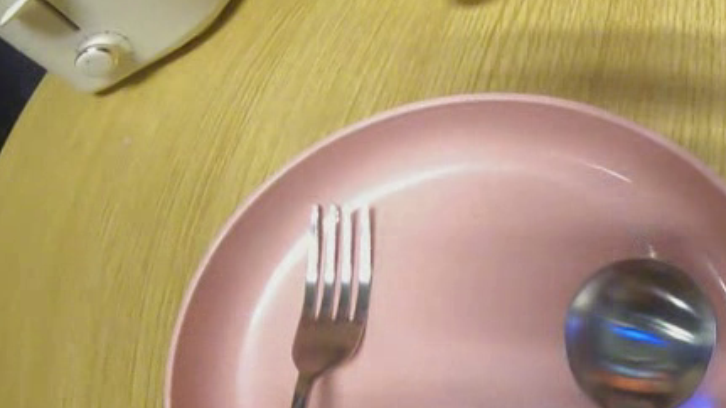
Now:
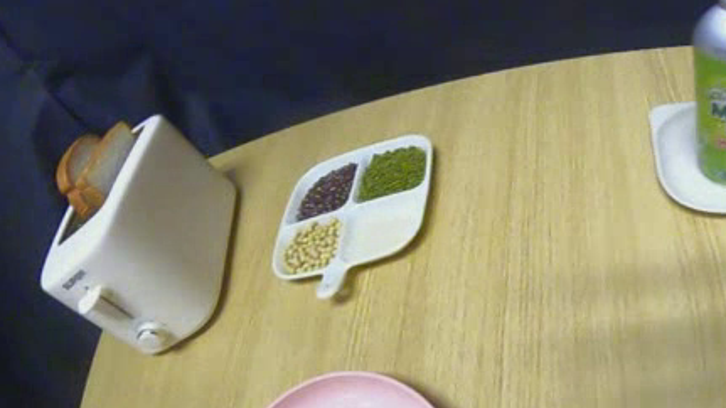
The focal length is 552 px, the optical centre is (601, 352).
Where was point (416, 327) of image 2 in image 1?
[634, 56]
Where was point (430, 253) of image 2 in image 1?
out of view
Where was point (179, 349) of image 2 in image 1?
[140, 79]
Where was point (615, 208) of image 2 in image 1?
out of view
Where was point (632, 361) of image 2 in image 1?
out of view
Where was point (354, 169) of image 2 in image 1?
out of view
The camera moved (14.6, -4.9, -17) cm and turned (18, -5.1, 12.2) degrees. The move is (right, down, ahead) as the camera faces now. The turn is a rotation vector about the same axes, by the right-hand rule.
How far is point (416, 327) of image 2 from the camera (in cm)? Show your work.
Match in image 1: (634, 56)
Lens distortion: too large to triangulate
Estimated depth: about 39.2 cm
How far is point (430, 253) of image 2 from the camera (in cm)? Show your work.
Match in image 1: out of view, so can't triangulate
Estimated depth: about 42.4 cm
